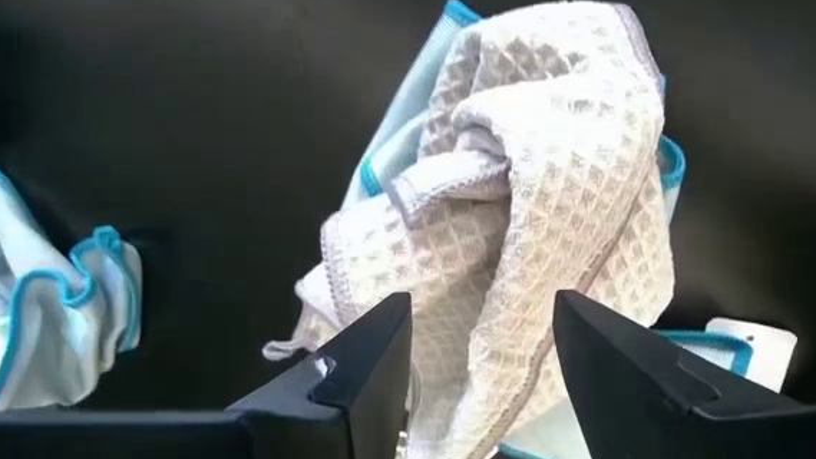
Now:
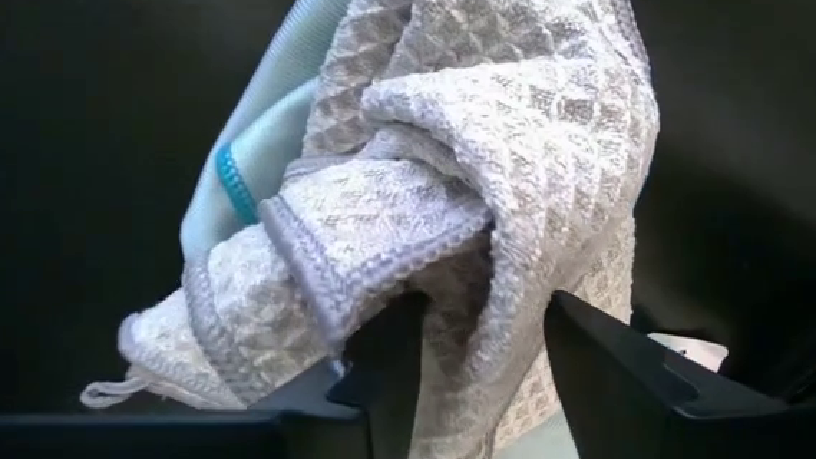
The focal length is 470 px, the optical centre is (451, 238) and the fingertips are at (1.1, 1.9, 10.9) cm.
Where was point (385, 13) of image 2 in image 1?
[466, 60]
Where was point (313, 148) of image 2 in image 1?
[423, 155]
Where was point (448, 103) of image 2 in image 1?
[493, 105]
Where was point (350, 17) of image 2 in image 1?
[446, 65]
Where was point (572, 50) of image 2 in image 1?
[583, 69]
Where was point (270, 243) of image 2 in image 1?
[386, 198]
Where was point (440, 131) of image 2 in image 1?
[486, 120]
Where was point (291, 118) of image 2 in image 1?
[411, 137]
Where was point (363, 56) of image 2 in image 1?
[454, 90]
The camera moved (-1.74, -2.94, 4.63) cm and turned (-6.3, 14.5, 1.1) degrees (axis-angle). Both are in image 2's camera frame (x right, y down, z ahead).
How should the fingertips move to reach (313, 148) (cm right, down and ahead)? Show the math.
Match in image 1: (423, 155)
Lens distortion: small
Without the rotation = (423, 155) rotated by (6.3, -14.5, -1.1) degrees = (294, 96)
Disparity in y = 96 - 148 = -52 px
Pixels from centre = 96 - 238 = -142 px
Depth = (focal length * move down - pixels from centre * move ahead) / disparity = (470 * (-2.94) - (-142) * 4.63) / (-52) = (-1381.8 - (-657.46)) / (-52) = -724.34 / (-52) = 13.9 cm
Right of the camera = (x - centre x) * depth / focal length = (313 - 451) * 13.9 / 470 = -4.1 cm
Down from the camera = (y - centre y) * depth / focal length = (148 - 238) * 13.9 / 470 = -2.7 cm
From the fingertips = (right, down, depth) - fingertips = (-4.1, -2.7, 13.9) - (1.1, 1.9, 10.9) = (-5.2, -4.6, 3.0) cm
Between the fingers? no
